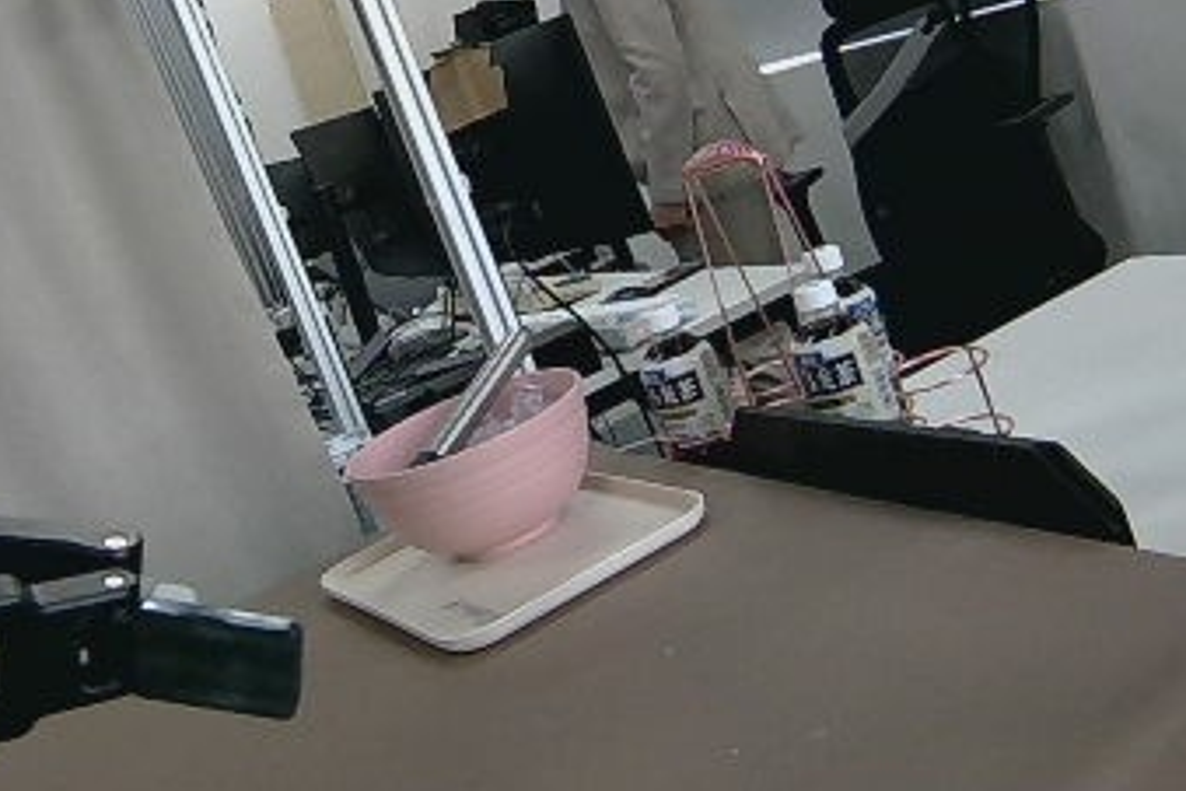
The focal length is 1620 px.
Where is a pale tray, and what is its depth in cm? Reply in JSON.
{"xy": [453, 603], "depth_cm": 115.1}
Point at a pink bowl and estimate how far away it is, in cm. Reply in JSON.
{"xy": [484, 498], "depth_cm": 118.7}
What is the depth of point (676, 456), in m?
1.310
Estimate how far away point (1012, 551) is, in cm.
88.9
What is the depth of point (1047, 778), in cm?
66.8
